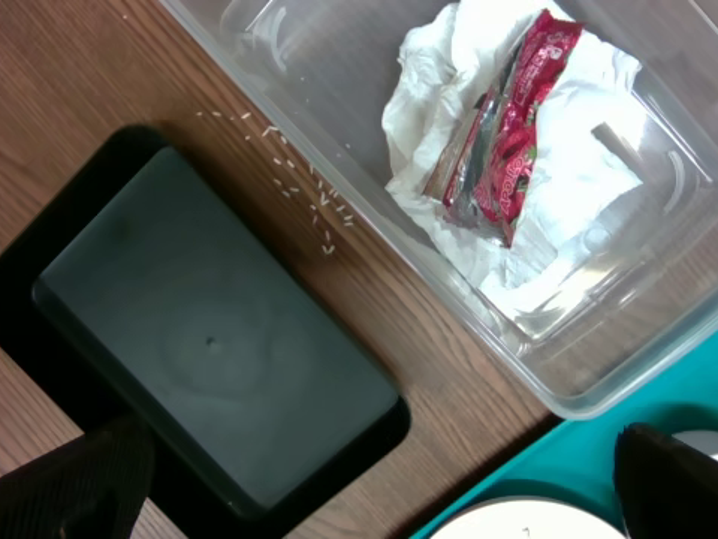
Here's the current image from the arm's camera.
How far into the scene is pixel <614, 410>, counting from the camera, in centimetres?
33.6
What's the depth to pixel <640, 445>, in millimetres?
84
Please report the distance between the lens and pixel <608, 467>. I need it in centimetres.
34.1
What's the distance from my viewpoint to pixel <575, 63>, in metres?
0.288
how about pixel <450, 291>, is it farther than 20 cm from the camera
yes
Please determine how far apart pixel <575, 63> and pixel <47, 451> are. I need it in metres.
0.480
